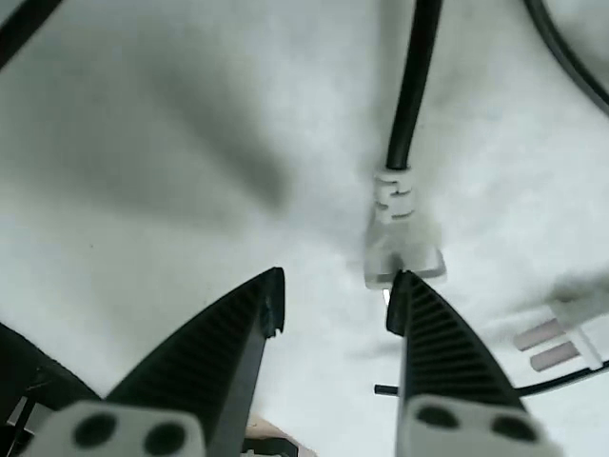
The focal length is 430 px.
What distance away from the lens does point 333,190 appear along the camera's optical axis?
0.116 m

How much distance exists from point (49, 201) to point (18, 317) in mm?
72

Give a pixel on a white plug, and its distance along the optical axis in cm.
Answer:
[404, 241], 12.4 cm

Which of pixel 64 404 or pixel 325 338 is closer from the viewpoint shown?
pixel 325 338

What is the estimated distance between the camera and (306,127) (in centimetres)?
10.4

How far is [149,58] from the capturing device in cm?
9.7

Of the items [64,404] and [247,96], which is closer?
[247,96]

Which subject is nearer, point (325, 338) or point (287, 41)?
point (287, 41)

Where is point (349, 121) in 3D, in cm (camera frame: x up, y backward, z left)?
(2.6, -10.2, -0.9)

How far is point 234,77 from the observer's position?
0.098 metres

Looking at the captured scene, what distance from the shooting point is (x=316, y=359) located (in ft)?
0.556

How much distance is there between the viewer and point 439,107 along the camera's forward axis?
0.320 ft

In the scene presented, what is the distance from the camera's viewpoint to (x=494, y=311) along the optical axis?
0.460 ft

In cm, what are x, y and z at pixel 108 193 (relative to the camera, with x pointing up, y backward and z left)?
(1.0, -12.4, 5.9)

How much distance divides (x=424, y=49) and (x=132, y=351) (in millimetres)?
160

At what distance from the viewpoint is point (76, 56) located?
99 millimetres

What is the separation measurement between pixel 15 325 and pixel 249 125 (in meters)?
0.142

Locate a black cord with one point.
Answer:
(416, 77)

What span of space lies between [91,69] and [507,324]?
14.2 centimetres
